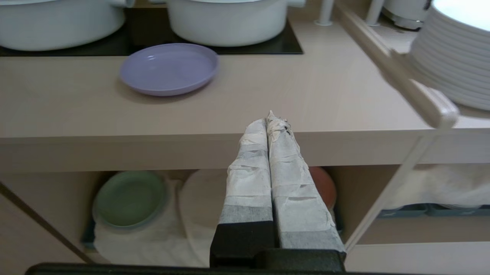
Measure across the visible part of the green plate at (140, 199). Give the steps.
True size ≈ 21.1 cm
Endpoints: (95, 199), (167, 199)
Size in the image = 167 - 95 = 72 px
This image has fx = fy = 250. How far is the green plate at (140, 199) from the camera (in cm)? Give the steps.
Distance = focal length * true size / size in the image = 250 * 21.1 / 72 = 73.3 cm
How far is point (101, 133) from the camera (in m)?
0.38
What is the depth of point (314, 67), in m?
0.54
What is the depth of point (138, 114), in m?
0.41
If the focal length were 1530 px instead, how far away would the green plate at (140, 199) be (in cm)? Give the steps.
Distance = focal length * true size / size in the image = 1530 * 21.1 / 72 = 448.4 cm
